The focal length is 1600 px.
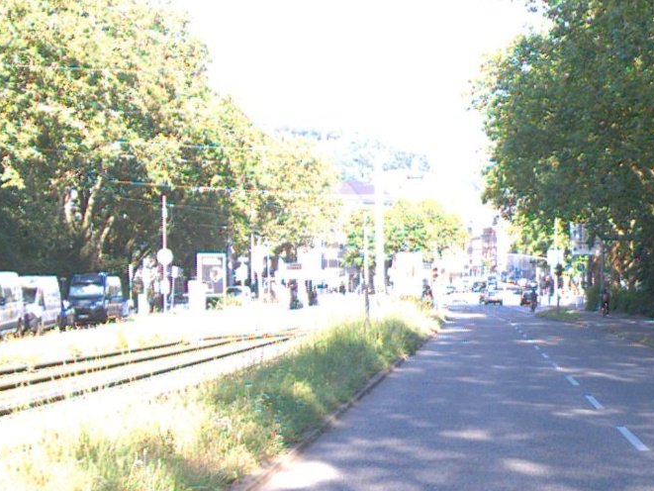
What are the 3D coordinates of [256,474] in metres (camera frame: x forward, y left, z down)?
(13.10, 0.57, 1.77)

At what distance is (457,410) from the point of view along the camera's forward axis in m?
20.7

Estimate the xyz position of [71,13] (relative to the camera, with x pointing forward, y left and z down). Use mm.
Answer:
(68819, 10540, -9194)

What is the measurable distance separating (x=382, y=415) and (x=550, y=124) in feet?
129

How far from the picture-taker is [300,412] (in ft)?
56.2

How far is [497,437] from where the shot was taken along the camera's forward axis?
55.6 ft

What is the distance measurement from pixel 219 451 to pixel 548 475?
2.75m

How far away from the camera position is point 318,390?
19.2 meters

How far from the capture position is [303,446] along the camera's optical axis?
1563 centimetres

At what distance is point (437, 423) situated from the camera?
18.6 metres

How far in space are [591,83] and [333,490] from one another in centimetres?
3768

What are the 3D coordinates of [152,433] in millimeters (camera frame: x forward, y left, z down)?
(12790, 1362, 1407)

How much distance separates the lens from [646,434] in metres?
17.0

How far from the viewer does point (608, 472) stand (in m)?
13.5

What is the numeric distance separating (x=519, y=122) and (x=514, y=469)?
46524 mm

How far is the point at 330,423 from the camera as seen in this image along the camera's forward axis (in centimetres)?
1803
